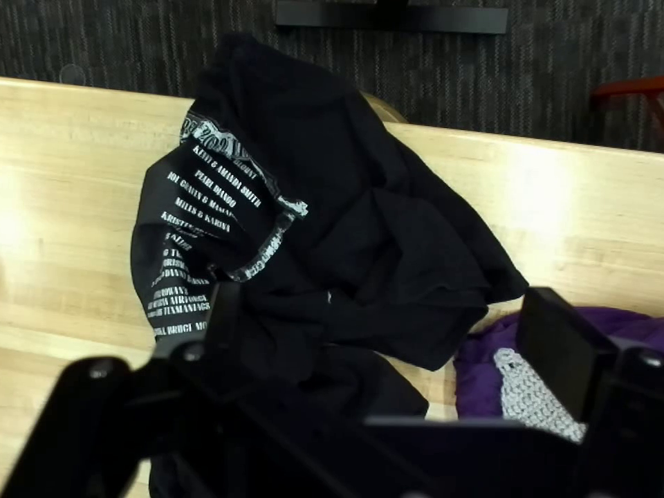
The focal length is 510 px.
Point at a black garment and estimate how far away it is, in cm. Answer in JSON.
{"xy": [294, 205], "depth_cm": 42.5}
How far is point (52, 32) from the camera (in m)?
1.52
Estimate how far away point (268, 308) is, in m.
0.46
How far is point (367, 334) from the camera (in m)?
0.46
